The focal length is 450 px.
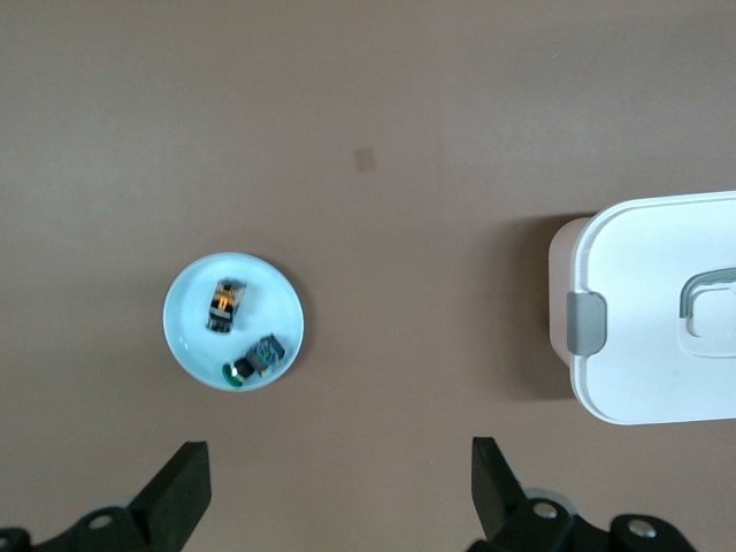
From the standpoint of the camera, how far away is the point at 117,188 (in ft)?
1.867

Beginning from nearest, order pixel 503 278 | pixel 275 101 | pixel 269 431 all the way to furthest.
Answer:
pixel 275 101, pixel 503 278, pixel 269 431

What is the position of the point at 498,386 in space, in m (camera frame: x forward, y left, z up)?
(0.617, -0.176, -0.147)

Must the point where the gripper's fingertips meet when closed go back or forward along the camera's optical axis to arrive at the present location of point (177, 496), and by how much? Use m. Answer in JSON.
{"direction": "back", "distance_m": 0.040}

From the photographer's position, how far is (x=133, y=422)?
0.625 metres

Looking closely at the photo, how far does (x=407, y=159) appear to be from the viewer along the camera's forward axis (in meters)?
0.564

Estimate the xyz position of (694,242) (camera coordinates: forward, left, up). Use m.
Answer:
(0.433, -0.316, 0.038)

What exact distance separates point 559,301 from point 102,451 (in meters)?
0.654

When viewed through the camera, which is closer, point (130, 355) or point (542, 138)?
point (542, 138)

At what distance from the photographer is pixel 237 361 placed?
582 millimetres

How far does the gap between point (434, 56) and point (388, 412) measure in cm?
46.8

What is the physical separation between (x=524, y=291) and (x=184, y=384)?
48.2cm

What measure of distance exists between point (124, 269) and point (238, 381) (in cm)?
21.2

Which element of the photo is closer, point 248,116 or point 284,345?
point 248,116

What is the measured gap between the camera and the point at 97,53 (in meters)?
0.541

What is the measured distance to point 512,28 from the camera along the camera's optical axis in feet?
1.761

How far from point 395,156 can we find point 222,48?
0.248m

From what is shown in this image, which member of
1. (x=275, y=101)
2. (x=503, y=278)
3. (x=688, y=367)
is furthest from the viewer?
(x=503, y=278)

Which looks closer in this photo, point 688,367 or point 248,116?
point 688,367

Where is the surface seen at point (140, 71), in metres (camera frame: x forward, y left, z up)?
(0.545, 0.284, 0.258)

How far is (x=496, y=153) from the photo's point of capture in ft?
1.846

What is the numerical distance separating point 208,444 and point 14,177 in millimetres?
435

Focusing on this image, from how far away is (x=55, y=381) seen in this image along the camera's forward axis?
24.18 inches

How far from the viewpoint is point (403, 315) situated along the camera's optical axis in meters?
0.599

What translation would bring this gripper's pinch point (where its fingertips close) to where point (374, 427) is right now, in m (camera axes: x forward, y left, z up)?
(0.463, -0.014, -0.144)

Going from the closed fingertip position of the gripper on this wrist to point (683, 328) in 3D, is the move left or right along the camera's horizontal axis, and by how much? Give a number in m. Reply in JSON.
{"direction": "right", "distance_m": 0.328}

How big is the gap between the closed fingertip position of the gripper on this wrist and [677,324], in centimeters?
42.8
